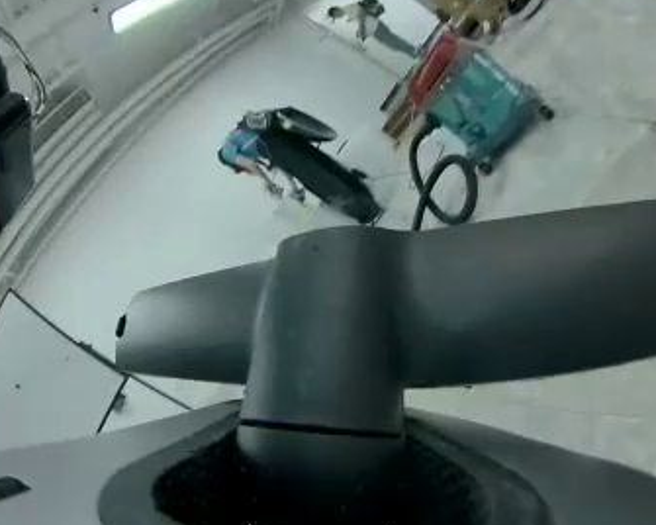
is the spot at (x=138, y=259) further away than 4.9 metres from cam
No
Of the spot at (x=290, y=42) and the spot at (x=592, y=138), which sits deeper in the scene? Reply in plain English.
Ranking the spot at (x=290, y=42) and the spot at (x=592, y=138) by depth, the farther comes out as the spot at (x=290, y=42).
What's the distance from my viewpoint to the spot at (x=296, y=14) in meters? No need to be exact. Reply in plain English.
The picture puts the spot at (x=296, y=14) at a depth of 3.8 metres.
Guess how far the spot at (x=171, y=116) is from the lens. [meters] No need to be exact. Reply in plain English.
Relative to the camera, the spot at (x=171, y=116) sits at a depth of 2.9 metres.
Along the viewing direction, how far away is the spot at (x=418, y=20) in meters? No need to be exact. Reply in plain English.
In this image, the depth of the spot at (x=418, y=20) is roughly 4.0 metres.
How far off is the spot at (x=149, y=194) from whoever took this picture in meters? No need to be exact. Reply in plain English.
Along the camera's viewing axis, the spot at (x=149, y=194) is 2.7 metres out.
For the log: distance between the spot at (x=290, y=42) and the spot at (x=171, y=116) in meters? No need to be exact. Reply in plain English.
The actual distance between the spot at (x=290, y=42) and the spot at (x=171, y=116) is close to 2.1 metres.
